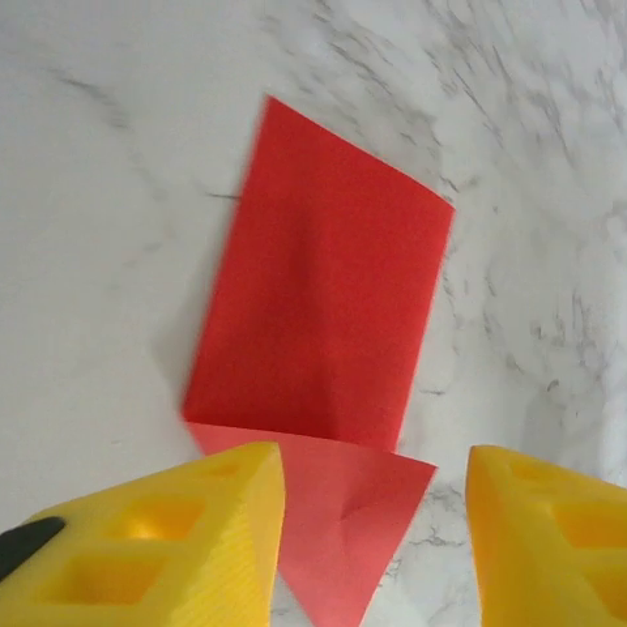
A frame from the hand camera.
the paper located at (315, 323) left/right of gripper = Left.
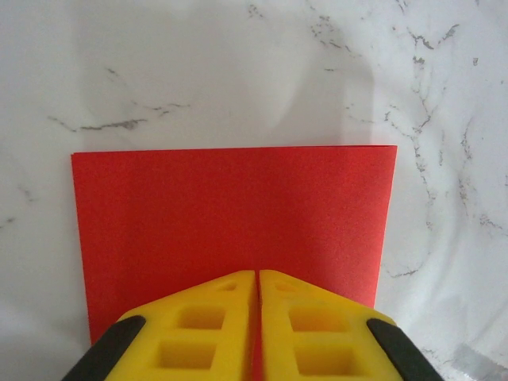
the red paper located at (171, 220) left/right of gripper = Left.
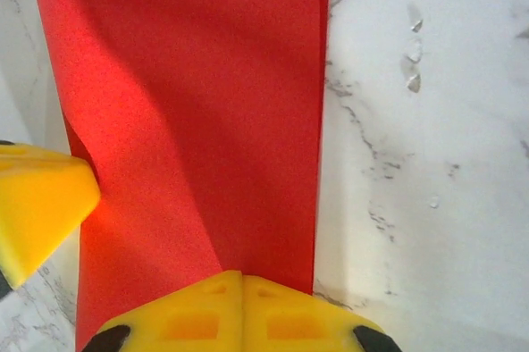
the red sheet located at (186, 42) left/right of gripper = Left.
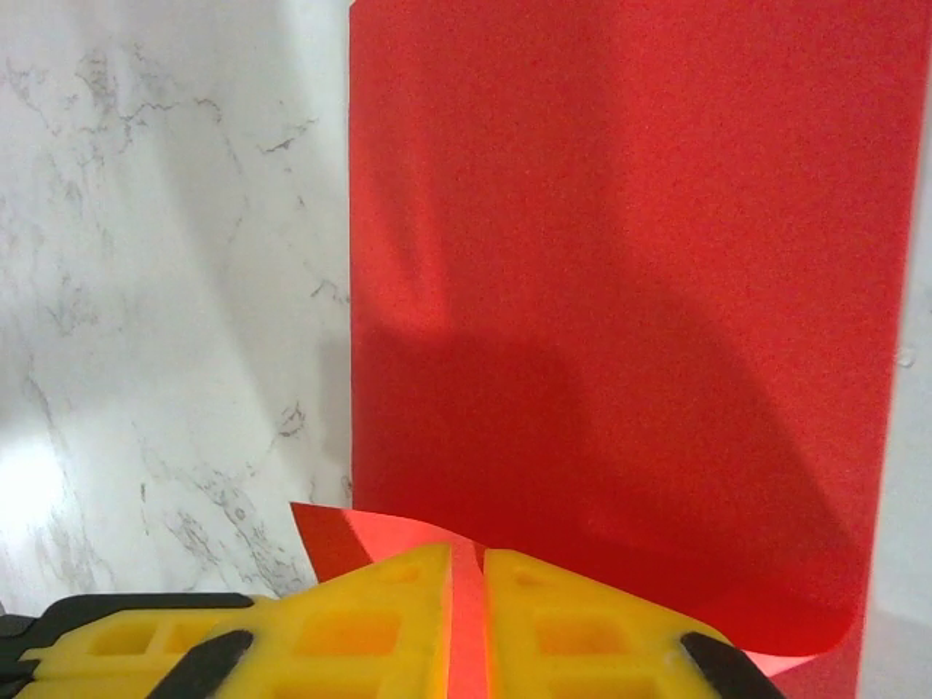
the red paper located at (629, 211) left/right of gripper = Right.
